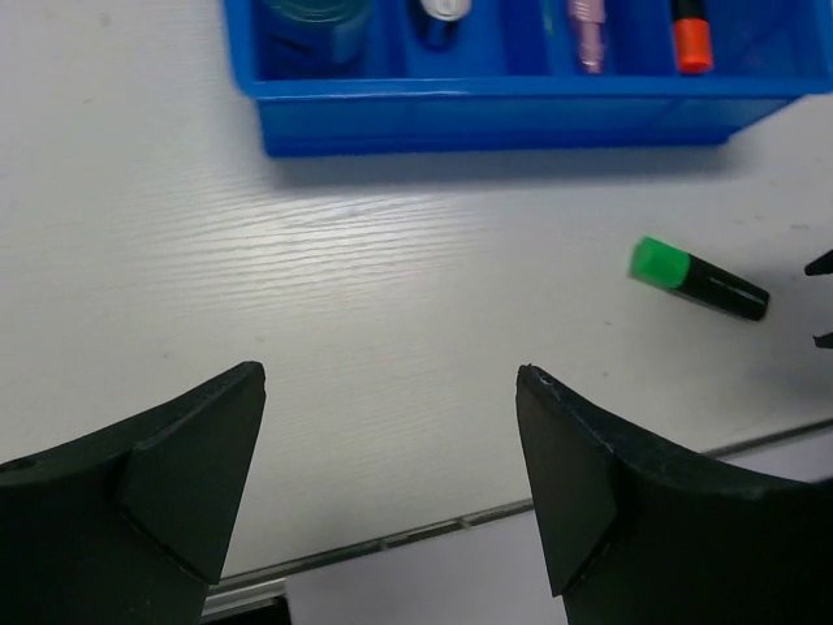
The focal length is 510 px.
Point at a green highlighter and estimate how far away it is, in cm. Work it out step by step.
Pixel: (660, 266)
Endpoints: (632, 253), (766, 307)
Size in the image = √((766 - 632)² + (307 - 253)²) = 144 px
Physical size ≈ 10.5 cm
Distance from the camera = focal length × physical size / size in the image = 510 × 10.5 / 144 = 37.2 cm
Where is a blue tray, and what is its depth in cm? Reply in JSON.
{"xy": [510, 87], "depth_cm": 25.9}
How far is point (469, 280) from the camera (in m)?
0.33
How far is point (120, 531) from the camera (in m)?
0.08
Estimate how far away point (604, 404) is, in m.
0.34
